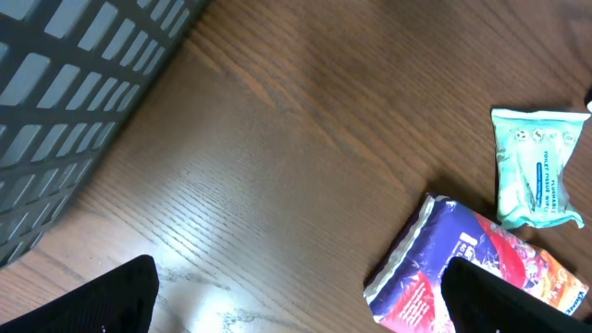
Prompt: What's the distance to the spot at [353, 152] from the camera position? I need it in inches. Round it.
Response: Close to 12 inches.

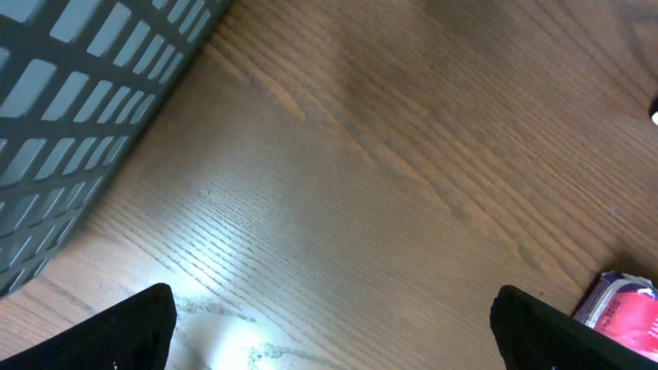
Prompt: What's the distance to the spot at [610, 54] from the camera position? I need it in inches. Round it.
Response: Close to 12 inches.

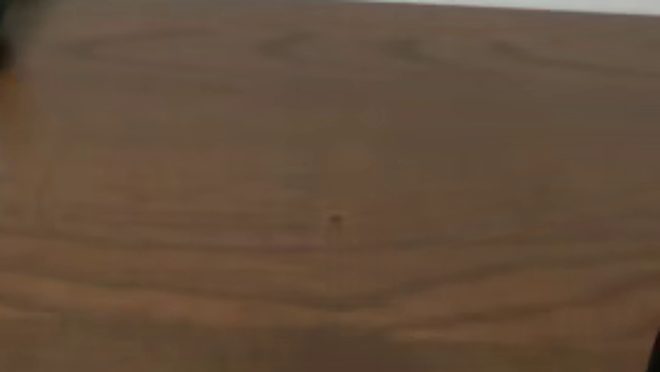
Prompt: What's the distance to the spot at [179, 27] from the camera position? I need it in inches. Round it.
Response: Close to 21 inches.

